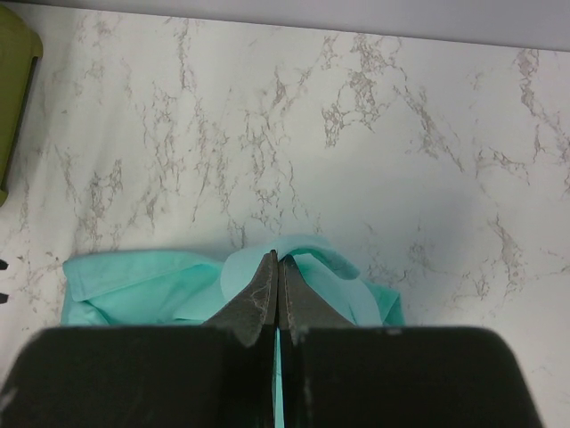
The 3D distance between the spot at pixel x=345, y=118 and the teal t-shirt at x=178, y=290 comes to 11.6 in.
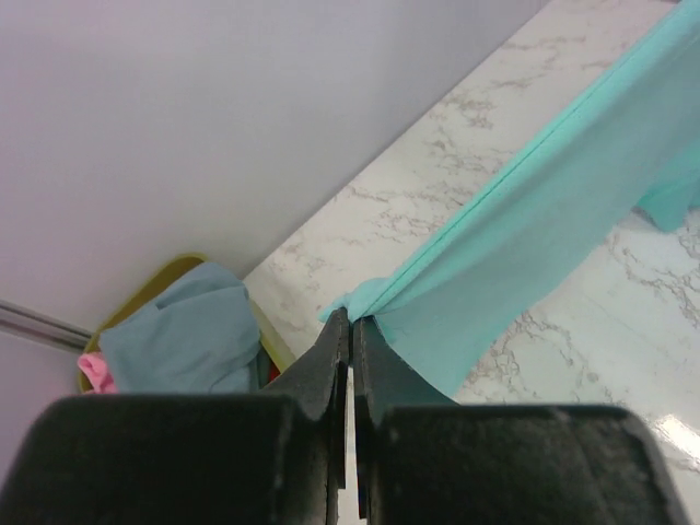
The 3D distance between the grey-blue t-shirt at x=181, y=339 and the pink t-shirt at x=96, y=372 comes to 8.7 in.
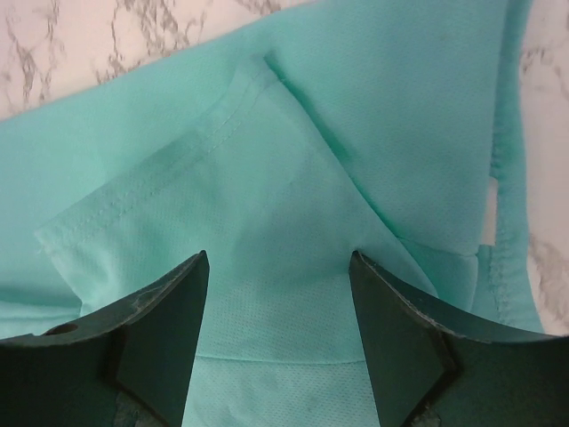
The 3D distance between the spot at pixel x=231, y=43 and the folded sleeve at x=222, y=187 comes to 2.7 in.
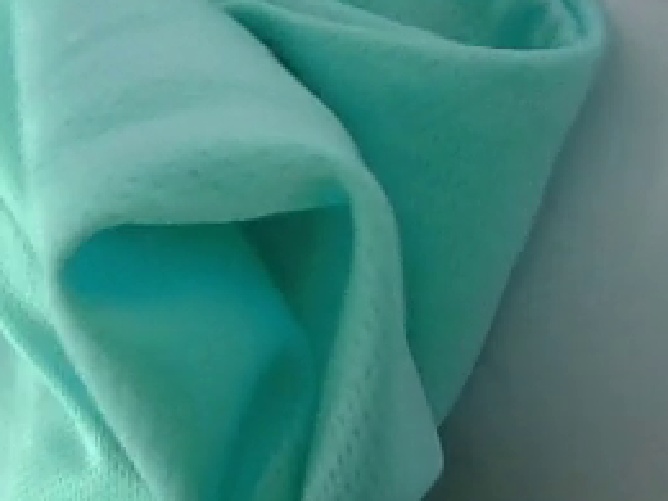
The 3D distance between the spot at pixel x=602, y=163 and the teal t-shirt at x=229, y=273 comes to 1.7 in.
